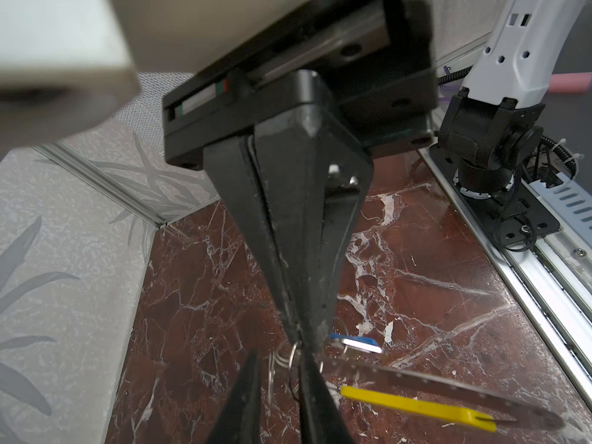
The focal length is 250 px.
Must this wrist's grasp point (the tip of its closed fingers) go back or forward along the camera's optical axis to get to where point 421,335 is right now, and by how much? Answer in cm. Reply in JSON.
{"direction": "forward", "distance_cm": 24.1}

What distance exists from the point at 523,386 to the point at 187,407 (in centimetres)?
46.8

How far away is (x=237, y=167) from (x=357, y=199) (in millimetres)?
55

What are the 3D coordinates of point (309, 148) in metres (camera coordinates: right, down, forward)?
(0.004, -0.019, 0.069)

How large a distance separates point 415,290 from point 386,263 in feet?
0.177

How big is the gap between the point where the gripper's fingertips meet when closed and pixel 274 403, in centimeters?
33.6

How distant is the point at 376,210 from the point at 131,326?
1.984 feet

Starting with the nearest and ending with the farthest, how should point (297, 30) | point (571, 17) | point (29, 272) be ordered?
point (297, 30), point (571, 17), point (29, 272)

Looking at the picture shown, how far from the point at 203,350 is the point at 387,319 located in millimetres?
332

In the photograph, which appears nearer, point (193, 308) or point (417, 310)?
point (417, 310)

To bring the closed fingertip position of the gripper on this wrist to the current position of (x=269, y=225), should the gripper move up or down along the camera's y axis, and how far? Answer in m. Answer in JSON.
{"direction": "up", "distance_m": 0.049}

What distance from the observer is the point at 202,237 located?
0.622m

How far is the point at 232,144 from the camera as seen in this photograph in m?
0.081

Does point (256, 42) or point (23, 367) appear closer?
point (256, 42)

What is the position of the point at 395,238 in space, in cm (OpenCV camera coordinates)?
(16.0, 2.5, 41.5)

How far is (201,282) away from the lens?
54.7 centimetres

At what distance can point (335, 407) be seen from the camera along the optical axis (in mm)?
67

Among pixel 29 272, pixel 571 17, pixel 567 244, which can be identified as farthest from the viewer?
pixel 29 272

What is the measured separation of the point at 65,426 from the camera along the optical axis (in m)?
0.433

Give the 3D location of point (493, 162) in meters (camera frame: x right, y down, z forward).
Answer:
(0.226, -0.064, 0.301)

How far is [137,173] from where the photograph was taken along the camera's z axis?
0.660m

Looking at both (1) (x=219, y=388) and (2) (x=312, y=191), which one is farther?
(1) (x=219, y=388)

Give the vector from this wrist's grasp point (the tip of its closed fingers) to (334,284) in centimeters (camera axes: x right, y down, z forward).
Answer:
(2.3, -2.6, 1.2)

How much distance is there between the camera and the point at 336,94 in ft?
0.273

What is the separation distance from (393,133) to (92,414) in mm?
705

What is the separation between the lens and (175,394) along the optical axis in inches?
17.22

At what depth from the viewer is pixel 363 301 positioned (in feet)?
1.267
